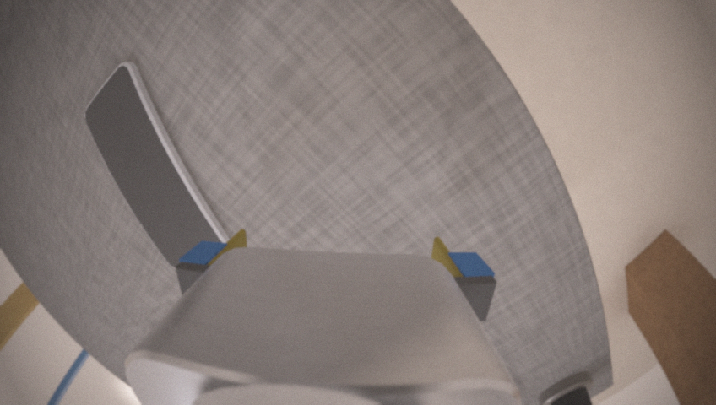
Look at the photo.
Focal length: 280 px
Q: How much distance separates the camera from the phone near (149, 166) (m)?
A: about 0.156 m
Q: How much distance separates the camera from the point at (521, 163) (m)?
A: about 0.146 m
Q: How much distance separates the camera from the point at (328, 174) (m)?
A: about 0.159 m
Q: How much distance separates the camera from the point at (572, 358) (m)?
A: about 0.243 m
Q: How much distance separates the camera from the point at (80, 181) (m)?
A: about 0.179 m
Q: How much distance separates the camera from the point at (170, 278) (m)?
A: about 0.218 m
